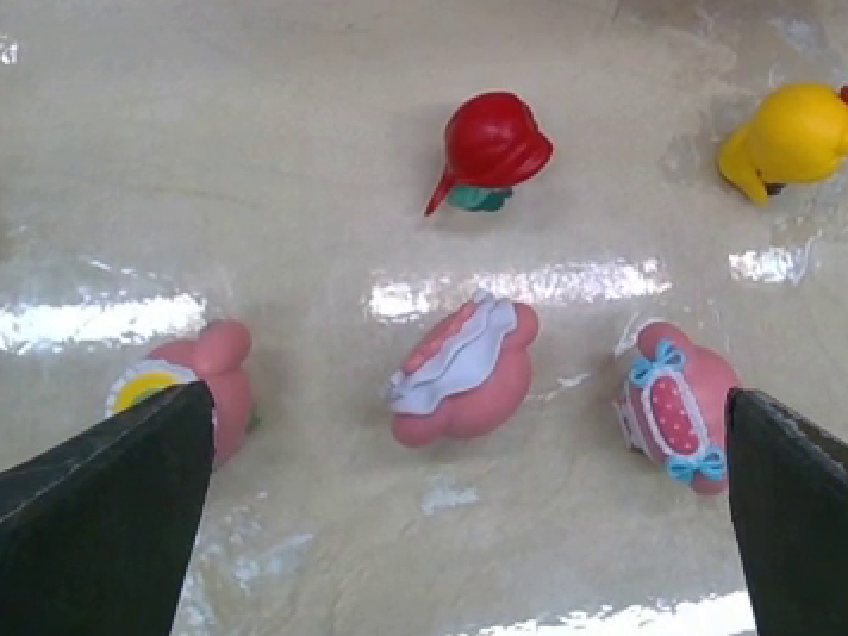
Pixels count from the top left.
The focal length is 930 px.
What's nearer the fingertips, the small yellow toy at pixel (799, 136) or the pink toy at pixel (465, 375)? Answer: the pink toy
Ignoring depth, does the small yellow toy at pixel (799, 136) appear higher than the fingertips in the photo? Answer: yes
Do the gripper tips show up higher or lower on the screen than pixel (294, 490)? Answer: higher
